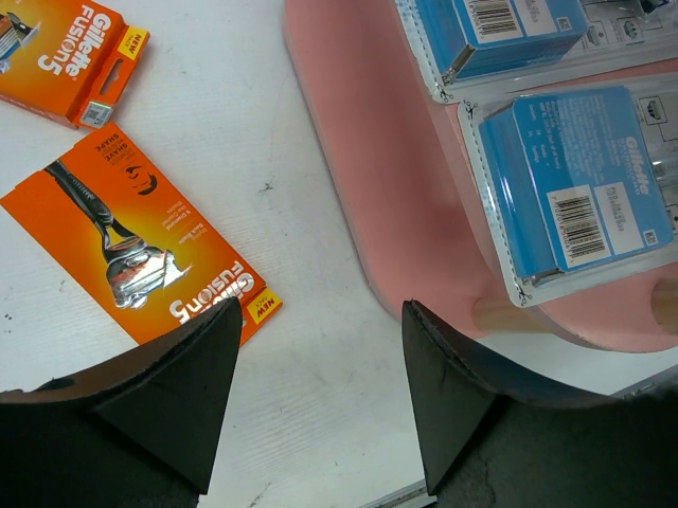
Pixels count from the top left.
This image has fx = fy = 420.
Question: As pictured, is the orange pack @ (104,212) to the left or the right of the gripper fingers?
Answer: left

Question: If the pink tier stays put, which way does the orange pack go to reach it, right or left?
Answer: right

